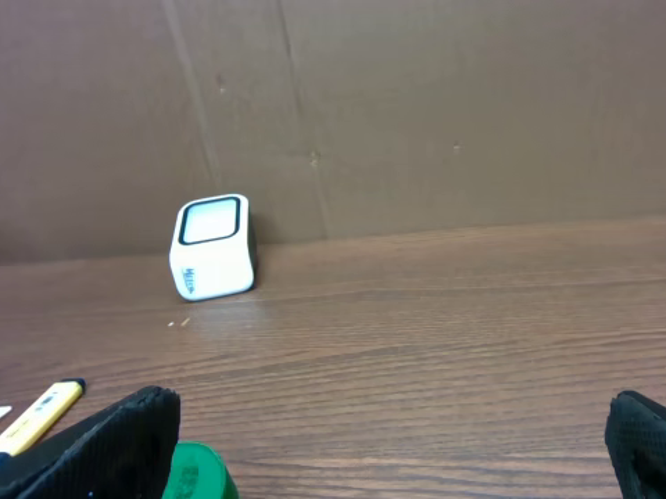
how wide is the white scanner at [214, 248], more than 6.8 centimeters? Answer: yes
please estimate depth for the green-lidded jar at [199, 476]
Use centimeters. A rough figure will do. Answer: Somewhere near 21 centimeters.
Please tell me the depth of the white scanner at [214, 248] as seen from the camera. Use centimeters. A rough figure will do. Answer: Looks like 51 centimeters.
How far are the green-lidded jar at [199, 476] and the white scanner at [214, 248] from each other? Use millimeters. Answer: Around 343 millimeters.
